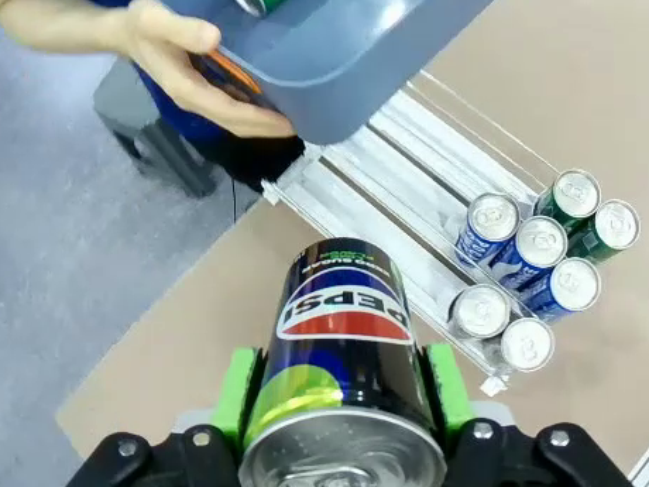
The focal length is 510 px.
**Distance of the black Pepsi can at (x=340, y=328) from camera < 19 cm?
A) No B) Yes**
B)

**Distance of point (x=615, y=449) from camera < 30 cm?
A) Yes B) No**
B)

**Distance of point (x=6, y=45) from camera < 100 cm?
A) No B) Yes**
A)

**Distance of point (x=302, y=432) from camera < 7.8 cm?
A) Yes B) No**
B)

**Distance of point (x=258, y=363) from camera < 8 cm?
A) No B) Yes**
A)

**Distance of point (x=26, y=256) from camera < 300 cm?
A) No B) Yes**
B)

